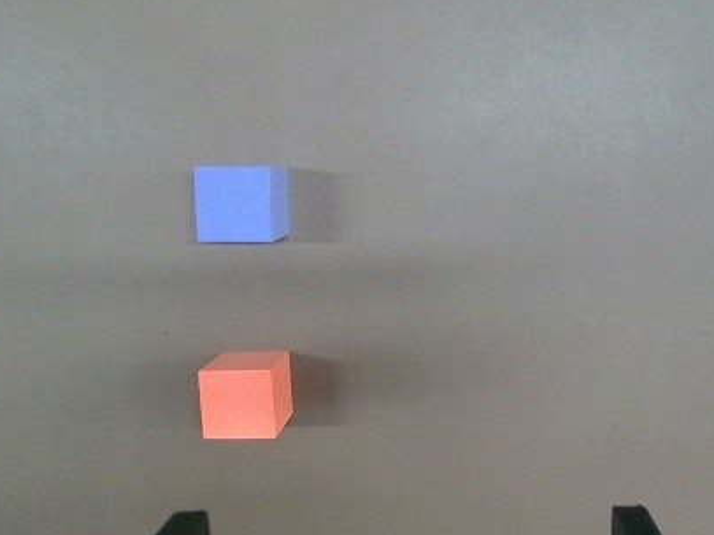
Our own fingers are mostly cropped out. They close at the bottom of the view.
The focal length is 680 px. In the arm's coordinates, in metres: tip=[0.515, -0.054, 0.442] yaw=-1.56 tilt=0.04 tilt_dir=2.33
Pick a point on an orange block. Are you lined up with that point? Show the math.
Orange block: at (242, 395)
Going straight down, the gripper lands at: (456, 266)
Error right in the image ≈ -0.177 m
Error up in the image ≈ -0.098 m
Image right, in the arm's axes = (cos(yaw), sin(yaw)) = (cos(-1.56), sin(-1.56)) = (0.011, -1.000)
Image up, in the arm's axes = (-sin(yaw), cos(yaw)) = (1.000, 0.011)
Move = error right × image right + error up × image up = -0.177 × (0.011, -1.000) + (-0.098) × (1.000, 0.011) = (-0.100, 0.176) m
New position = tip + move = (0.515, -0.054) + (-0.100, 0.176) = (0.415, 0.122) m
Distance to move = √((-0.100)² + 0.176²) = 0.202 m
Lined up (within 0.02 m)? 0.202 ≥ 0.02, so no
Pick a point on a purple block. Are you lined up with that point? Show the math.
Purple block: at (241, 204)
Going straight down, the gripper lands at: (456, 266)
Error right in the image ≈ -0.167 m
Error up in the image ≈ 0.061 m
Image right, in the arm's axes = (cos(yaw), sin(yaw)) = (cos(-1.56), sin(-1.56)) = (0.011, -1.000)
Image up, in the arm's axes = (-sin(yaw), cos(yaw)) = (1.000, 0.011)
Move = error right × image right + error up × image up = -0.167 × (0.011, -1.000) + 0.061 × (1.000, 0.011) = (0.059, 0.168) m
New position = tip + move = (0.515, -0.054) + (0.059, 0.168) = (0.574, 0.114) m
Distance to move = √(0.059² + 0.168²) = 0.178 m
Lined up (within 0.02 m)? 0.178 ≥ 0.02, so no
